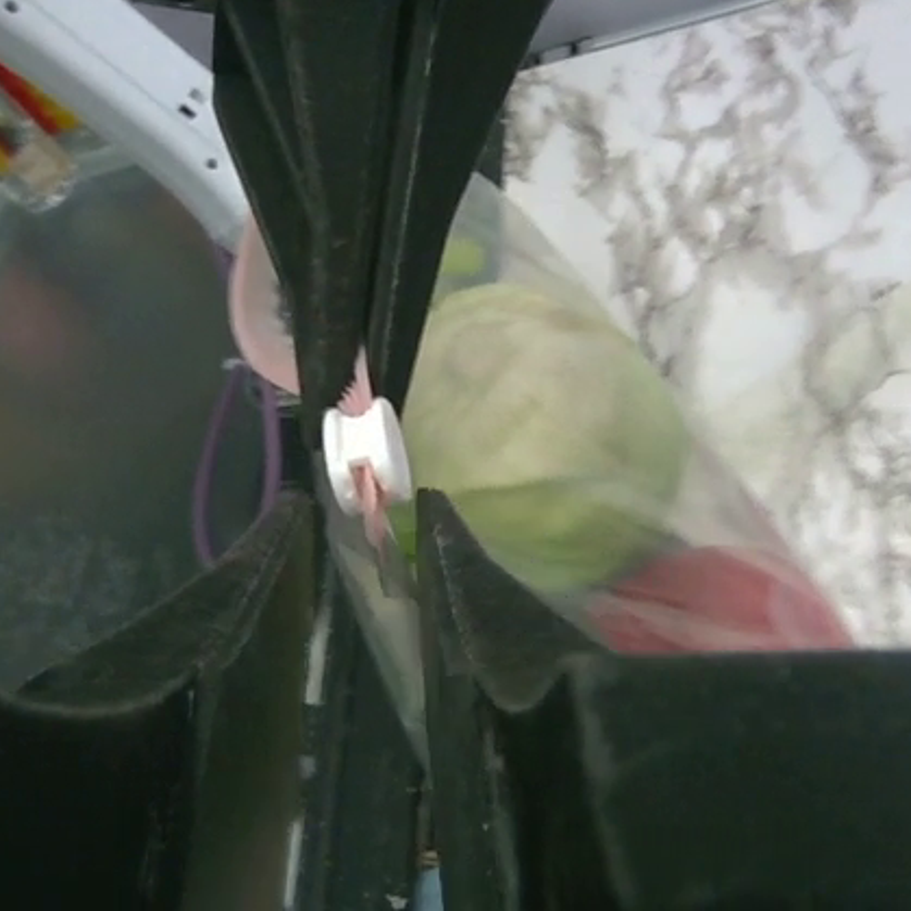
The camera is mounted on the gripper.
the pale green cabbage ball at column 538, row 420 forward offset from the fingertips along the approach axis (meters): 0.059
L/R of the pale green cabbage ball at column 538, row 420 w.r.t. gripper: right
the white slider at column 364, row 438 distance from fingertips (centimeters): 1.7
